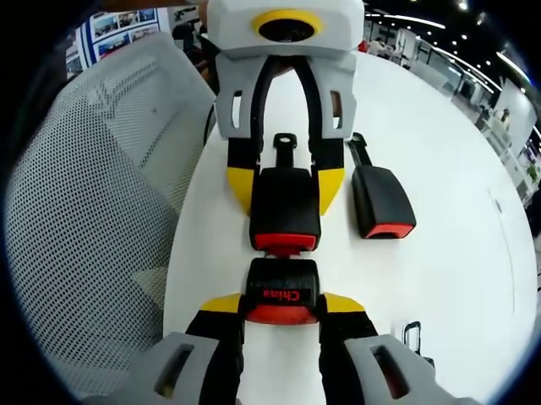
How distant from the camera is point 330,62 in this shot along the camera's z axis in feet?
0.292

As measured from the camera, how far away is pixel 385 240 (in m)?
0.155

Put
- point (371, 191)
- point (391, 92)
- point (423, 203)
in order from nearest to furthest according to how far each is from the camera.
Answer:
point (371, 191), point (423, 203), point (391, 92)

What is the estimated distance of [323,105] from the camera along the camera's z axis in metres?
0.109

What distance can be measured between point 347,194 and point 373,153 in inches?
3.74

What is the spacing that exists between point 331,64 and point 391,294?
19.6 centimetres

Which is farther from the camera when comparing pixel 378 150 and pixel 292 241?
pixel 378 150

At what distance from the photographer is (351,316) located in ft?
0.253

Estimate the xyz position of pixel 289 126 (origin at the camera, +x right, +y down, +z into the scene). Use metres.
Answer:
(0.020, -0.121, 0.240)

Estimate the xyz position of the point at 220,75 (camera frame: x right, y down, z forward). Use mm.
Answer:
(-38, -93, 93)

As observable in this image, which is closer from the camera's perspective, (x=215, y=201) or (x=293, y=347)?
(x=293, y=347)

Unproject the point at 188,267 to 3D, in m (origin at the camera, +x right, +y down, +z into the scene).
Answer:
(-0.078, 0.052, 0.142)

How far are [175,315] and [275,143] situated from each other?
0.217 metres

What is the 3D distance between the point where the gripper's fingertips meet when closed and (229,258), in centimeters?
5.3

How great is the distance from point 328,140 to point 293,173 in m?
0.046

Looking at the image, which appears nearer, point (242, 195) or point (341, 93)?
point (341, 93)

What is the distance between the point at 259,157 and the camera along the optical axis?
134mm

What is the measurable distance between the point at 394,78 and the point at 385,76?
5.6 cm

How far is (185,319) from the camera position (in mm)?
118

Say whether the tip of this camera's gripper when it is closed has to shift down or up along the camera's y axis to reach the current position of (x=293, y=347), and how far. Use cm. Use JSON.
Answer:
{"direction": "down", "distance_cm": 4.6}

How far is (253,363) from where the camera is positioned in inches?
4.06

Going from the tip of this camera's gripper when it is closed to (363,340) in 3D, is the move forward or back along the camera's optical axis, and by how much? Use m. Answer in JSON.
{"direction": "back", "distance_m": 0.070}

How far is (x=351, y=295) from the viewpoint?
131 mm

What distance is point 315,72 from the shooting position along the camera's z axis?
9.6 cm

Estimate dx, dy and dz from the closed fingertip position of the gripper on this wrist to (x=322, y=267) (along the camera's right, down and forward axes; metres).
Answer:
(0.036, -0.013, 0.019)

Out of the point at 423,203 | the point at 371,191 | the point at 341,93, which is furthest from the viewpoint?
the point at 423,203

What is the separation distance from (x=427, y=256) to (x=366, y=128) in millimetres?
215
